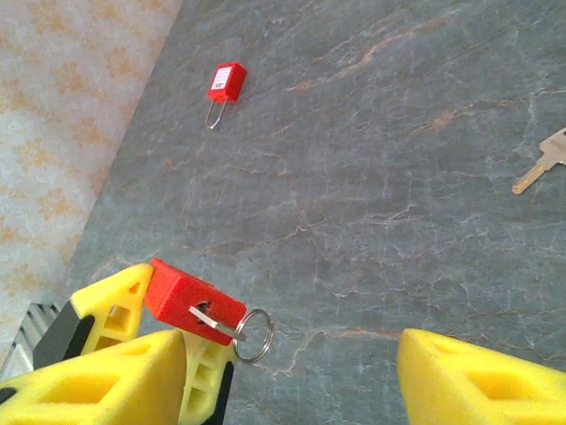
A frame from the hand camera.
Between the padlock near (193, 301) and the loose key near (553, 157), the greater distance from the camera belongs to the loose key.
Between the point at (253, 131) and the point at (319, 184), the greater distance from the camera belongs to the point at (253, 131).
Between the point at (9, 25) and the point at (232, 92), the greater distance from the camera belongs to the point at (9, 25).
